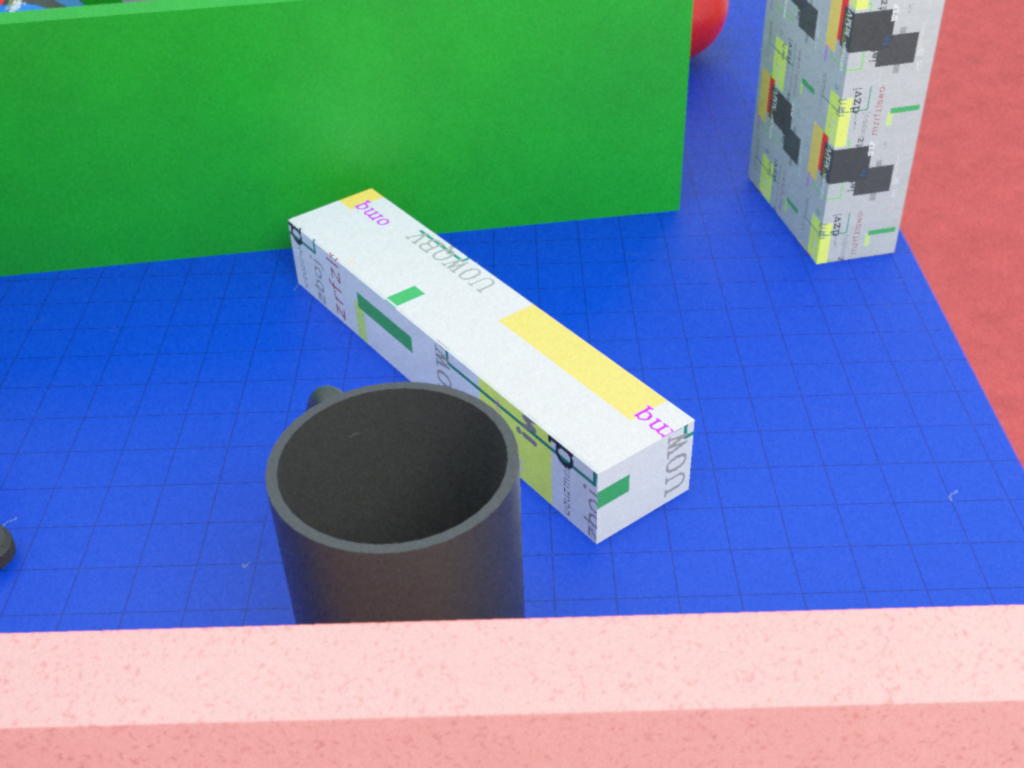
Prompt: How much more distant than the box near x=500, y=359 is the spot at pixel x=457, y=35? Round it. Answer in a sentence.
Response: It's 8 centimetres deeper.

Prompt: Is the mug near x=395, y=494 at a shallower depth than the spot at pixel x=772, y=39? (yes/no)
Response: Yes

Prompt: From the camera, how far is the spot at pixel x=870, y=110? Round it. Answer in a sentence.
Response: The depth is 50 centimetres.

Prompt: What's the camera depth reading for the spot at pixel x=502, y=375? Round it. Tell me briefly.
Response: Roughly 43 centimetres.

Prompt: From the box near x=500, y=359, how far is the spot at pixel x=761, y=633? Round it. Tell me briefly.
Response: roughly 25 centimetres

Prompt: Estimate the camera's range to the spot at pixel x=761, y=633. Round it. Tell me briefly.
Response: About 21 centimetres from the camera.

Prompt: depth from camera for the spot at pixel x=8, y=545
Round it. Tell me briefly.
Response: About 41 centimetres from the camera.

